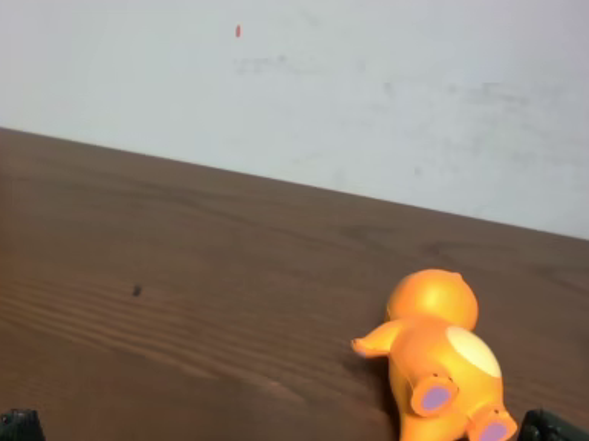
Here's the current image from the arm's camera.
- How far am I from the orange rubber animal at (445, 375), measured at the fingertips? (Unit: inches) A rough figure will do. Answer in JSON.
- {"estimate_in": 8}
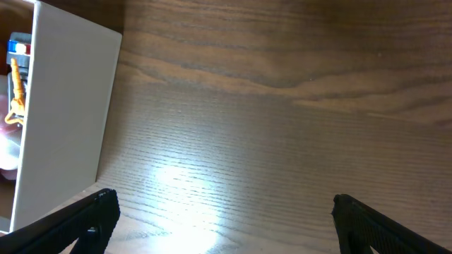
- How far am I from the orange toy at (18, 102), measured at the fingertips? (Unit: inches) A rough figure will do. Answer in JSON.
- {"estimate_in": 9}
